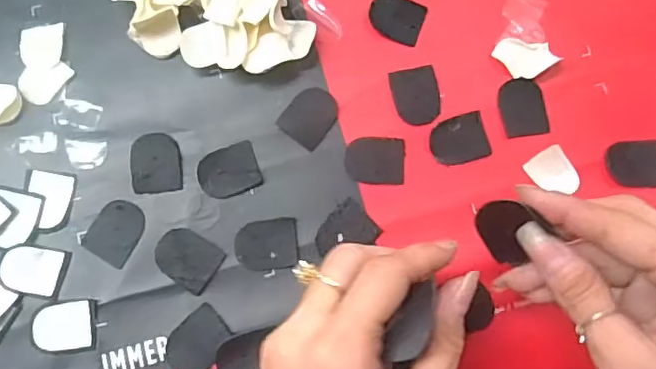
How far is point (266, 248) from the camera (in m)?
0.312
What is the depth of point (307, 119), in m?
0.324
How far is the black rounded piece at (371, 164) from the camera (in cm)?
32.5
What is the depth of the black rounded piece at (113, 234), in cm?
31.4
